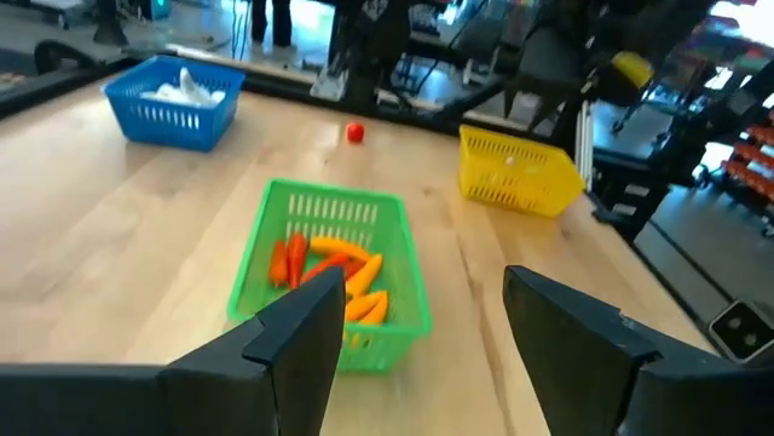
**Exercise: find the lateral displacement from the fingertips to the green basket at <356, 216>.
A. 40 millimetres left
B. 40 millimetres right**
A. 40 millimetres left

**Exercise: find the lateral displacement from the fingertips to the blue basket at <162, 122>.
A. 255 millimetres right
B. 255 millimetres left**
B. 255 millimetres left

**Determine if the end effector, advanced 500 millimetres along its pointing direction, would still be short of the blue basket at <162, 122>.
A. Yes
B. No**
B. No

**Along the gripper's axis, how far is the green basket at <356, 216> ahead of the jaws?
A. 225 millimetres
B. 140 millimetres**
A. 225 millimetres

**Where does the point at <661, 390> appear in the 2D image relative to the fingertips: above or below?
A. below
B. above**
A. below

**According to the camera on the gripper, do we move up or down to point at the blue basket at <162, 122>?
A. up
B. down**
A. up

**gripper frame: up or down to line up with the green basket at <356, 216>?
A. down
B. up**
A. down

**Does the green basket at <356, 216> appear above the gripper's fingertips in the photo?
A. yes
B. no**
A. yes

